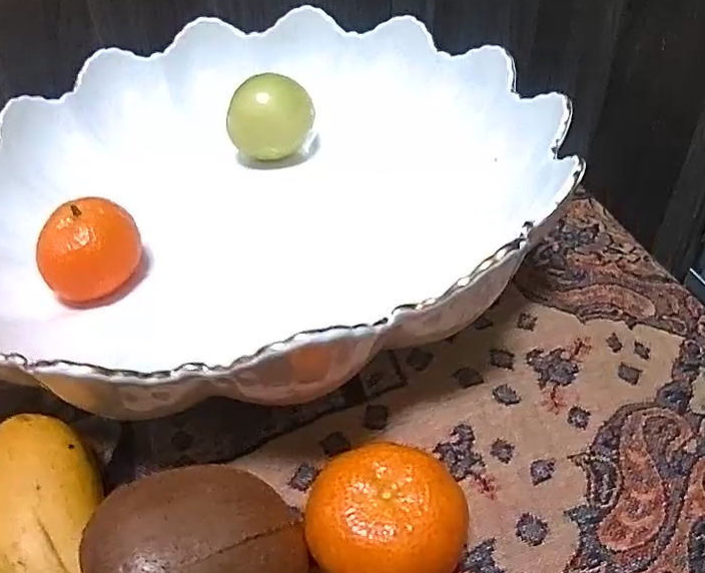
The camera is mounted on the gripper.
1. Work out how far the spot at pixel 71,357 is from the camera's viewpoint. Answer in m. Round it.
0.23 m.
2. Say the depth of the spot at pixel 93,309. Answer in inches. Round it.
10 in.
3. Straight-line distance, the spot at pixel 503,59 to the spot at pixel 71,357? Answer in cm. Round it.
25 cm.
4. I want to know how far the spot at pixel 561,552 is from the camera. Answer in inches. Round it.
7 in.
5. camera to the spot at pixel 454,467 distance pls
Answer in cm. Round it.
20 cm.
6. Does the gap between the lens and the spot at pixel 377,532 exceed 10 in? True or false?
False.
